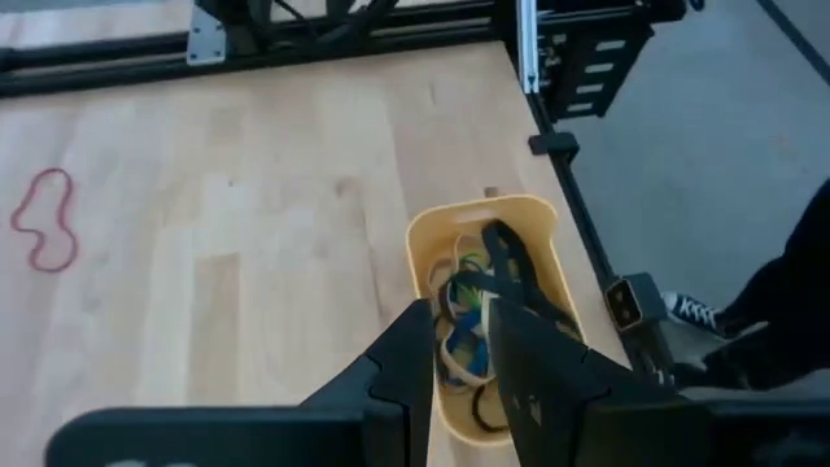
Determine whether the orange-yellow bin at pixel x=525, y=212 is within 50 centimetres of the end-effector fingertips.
yes

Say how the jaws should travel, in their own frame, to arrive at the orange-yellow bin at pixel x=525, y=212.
right: 9.0 centimetres / down: 5.7 centimetres / forward: 28.6 centimetres

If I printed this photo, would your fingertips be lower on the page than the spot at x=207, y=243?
yes

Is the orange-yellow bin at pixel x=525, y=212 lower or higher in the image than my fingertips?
higher

